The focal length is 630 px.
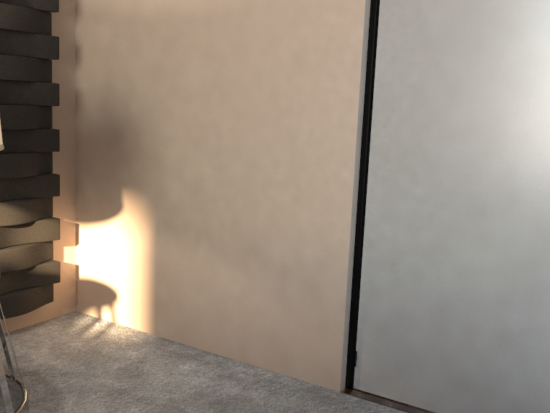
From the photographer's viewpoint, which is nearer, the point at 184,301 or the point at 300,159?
the point at 300,159

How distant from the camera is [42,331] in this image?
9.67ft

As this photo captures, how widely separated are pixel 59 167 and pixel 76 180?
11cm

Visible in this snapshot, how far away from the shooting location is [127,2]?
280 cm

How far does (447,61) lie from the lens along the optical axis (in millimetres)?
2089

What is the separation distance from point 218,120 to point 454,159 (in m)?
0.98

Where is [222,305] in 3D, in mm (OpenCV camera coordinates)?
(-217, 415, 2696)

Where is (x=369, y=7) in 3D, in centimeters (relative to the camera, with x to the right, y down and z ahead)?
(34, -70, 221)

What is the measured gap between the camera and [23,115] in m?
2.74

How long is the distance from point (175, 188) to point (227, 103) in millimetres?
457

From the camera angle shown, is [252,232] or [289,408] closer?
[289,408]

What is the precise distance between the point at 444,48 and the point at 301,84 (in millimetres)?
551

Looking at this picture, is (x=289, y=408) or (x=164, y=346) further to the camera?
(x=164, y=346)

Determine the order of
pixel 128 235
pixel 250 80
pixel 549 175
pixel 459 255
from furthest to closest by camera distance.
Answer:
pixel 128 235
pixel 250 80
pixel 459 255
pixel 549 175

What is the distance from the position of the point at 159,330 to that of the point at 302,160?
1091 millimetres

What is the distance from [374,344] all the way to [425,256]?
1.33ft

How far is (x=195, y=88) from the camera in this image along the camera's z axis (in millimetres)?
2647

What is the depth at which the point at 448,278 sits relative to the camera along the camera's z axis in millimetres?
2174

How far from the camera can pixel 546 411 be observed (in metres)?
2.03

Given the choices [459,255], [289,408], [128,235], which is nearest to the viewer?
[459,255]

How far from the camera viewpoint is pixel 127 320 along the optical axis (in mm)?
3030

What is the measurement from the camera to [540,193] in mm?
1966

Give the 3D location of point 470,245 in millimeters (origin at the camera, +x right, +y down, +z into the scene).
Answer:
(665, 132, 2117)
